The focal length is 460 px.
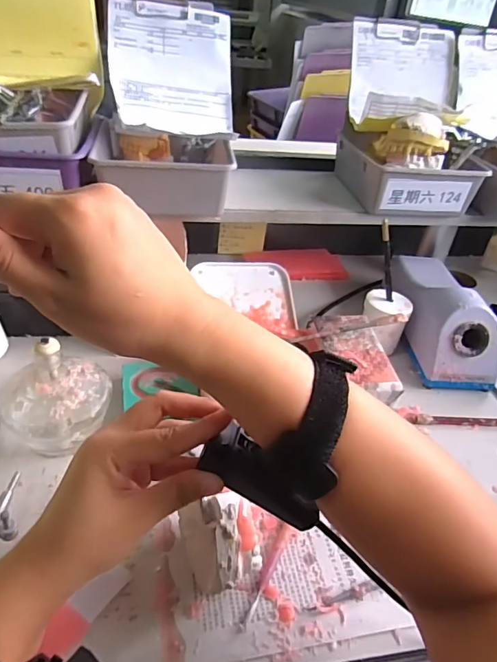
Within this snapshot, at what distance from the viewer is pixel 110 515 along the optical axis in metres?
0.252

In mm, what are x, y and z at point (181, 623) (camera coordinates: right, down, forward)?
(-47, 205, 319)

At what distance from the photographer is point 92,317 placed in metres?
0.208

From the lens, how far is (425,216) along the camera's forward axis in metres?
0.609

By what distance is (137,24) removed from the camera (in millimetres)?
580

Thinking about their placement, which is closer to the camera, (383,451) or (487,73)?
(383,451)

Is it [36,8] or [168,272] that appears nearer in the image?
[168,272]

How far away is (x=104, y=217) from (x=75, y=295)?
37mm

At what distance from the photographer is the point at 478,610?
0.226 m

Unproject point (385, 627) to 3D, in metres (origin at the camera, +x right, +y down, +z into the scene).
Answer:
(0.099, 0.215, 0.329)

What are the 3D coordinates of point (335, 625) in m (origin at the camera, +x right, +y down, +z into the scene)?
(0.062, 0.211, 0.326)

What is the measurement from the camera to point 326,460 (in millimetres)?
227

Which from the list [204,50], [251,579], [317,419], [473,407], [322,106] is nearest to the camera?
[317,419]

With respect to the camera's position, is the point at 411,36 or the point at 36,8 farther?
the point at 411,36

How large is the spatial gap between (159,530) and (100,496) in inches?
5.40

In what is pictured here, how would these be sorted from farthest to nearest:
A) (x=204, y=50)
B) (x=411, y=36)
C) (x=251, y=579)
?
(x=411, y=36), (x=204, y=50), (x=251, y=579)

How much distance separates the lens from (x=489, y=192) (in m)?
0.601

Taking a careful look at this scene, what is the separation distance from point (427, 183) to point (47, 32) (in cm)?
49.9

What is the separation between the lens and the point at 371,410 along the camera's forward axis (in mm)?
244

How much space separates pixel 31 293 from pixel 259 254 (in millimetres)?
585

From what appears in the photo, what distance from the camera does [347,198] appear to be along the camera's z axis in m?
0.623

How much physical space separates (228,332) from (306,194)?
1.440 feet

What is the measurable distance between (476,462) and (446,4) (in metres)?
1.727
